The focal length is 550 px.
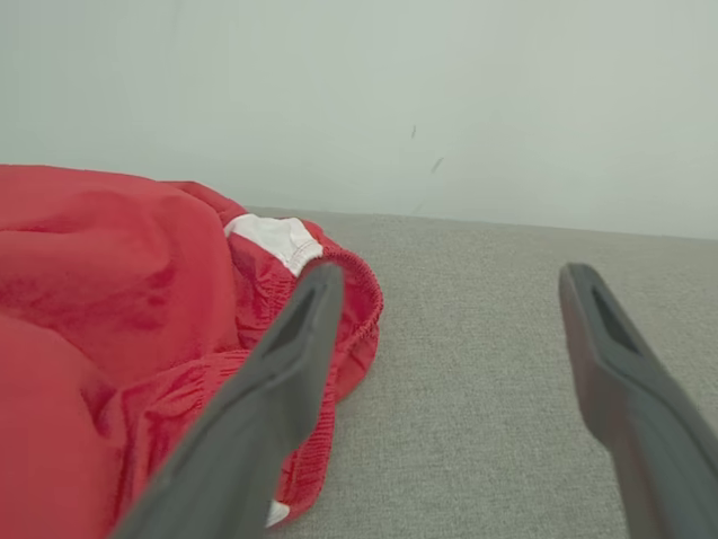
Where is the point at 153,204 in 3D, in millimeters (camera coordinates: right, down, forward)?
(-103, -34, 299)

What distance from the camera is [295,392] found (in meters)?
0.089

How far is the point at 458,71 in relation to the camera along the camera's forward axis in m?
0.542

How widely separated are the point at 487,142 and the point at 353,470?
425 millimetres

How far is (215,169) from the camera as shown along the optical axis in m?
0.583

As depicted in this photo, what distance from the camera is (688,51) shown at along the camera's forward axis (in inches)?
21.29

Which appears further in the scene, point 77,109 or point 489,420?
point 77,109

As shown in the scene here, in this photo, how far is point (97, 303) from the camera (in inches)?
10.45

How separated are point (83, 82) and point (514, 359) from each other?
452 millimetres

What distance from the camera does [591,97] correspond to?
566mm

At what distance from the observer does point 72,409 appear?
0.647ft

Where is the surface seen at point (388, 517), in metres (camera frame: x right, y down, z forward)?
(0.014, 0.109, 0.251)

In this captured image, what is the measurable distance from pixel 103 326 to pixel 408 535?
0.163 m

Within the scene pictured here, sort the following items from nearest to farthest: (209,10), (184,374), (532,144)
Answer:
(184,374) → (209,10) → (532,144)

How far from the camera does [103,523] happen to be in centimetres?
19.0

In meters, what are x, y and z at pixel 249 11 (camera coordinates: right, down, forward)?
(-0.097, -0.232, 0.497)

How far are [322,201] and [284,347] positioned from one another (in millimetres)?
528

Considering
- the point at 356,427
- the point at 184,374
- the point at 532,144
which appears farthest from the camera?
the point at 532,144

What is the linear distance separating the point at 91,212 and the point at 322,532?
0.186m

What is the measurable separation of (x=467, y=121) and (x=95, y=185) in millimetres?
389

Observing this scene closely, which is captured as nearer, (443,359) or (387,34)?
(443,359)

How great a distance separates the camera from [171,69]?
52.1 centimetres

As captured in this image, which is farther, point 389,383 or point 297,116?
point 297,116
